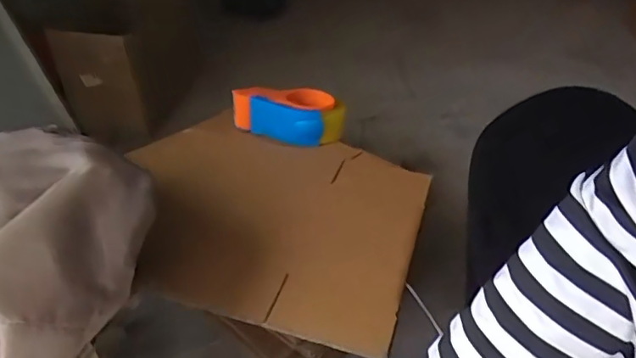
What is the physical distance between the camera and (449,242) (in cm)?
86.3

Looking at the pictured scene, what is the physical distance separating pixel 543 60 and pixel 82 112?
1253mm

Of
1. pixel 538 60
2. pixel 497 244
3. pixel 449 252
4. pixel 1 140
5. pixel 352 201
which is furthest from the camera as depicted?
pixel 538 60

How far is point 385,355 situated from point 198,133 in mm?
426

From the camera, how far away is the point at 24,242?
0.385 meters

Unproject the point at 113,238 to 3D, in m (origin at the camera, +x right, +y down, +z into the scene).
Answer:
(-0.170, 0.050, 0.430)

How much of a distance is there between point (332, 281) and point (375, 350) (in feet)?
0.339

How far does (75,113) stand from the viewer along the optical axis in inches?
44.78

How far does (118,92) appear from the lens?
112.5cm

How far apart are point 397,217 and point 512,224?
0.232m

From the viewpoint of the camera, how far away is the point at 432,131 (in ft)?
4.084

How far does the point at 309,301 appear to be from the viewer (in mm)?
553

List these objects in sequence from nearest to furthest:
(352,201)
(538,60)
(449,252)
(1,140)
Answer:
(1,140) < (352,201) < (449,252) < (538,60)

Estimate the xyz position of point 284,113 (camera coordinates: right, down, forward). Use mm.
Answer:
(-49, -96, 759)

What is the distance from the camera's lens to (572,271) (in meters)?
0.279

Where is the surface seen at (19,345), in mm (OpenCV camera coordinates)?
(-204, 114, 353)

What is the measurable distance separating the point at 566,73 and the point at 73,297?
1.541 meters

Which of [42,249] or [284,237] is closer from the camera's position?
[42,249]

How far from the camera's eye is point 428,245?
85.2 centimetres

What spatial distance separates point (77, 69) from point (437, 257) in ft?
2.648

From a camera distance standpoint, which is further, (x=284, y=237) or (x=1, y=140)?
(x=284, y=237)

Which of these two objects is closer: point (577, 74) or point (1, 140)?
point (1, 140)

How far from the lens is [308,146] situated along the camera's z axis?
0.775m
